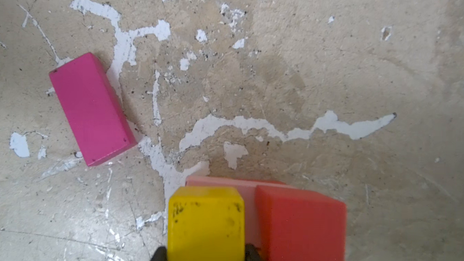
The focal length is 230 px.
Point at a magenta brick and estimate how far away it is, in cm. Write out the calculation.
Pixel: (91, 107)
Opposite edges: (72, 60), (113, 157)
Size in the image = √((113 − 72)² + (157 − 60)²) = 105 px
Physical size ≈ 6.1 cm
Distance = focal length × physical size ÷ size in the image = 230 × 6.1 ÷ 105 = 13.4 cm
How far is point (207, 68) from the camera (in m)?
0.157
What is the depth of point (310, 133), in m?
0.152
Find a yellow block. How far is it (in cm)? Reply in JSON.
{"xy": [205, 225], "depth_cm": 8.6}
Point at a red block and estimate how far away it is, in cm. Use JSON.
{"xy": [302, 243], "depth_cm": 8.7}
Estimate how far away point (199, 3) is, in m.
0.161
